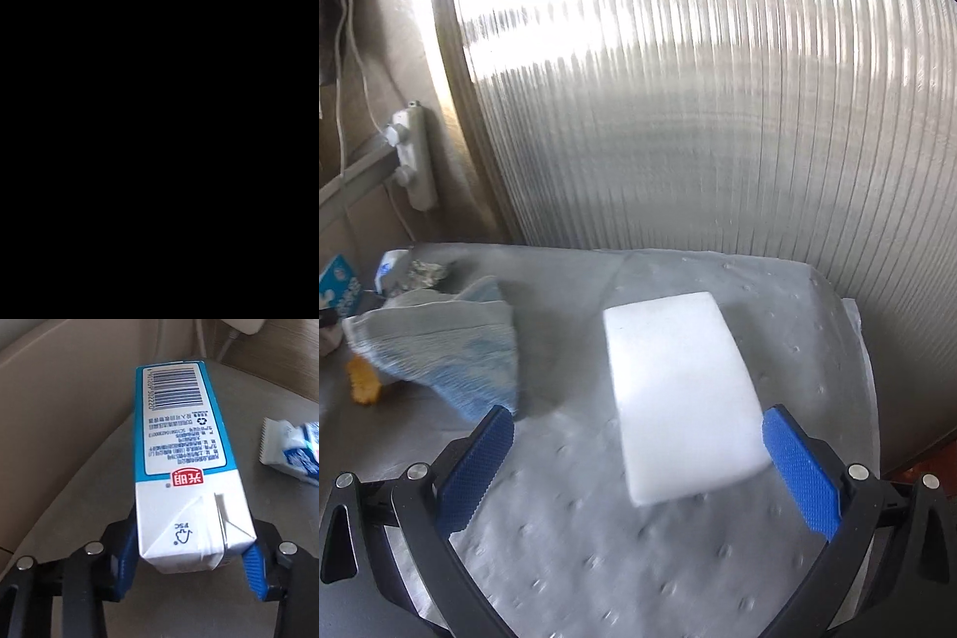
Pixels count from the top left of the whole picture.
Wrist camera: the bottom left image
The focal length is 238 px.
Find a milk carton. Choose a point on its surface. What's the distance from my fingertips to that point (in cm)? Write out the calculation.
Where the fingertips would meet: pixel (189, 509), depth ~ 13.1 cm
Milk carton: pixel (189, 474), depth ~ 9.2 cm
Ahead = object depth - fingertip depth = 9.2 - 13.1 = -3.9 cm
Right of the fingertips ~ 0.0 cm
Down from the fingertips ~ -2.4 cm
Straight-line distance = sqrt(ahead**2 + right**2 + down**2) = sqrt((-3.9)**2 + 0.0**2 + (-2.4)**2) = 4.6 cm
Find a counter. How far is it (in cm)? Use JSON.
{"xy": [193, 633], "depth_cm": 10.3}
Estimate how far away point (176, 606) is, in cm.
11.3
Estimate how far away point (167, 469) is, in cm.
9.3
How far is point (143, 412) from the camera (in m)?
0.110
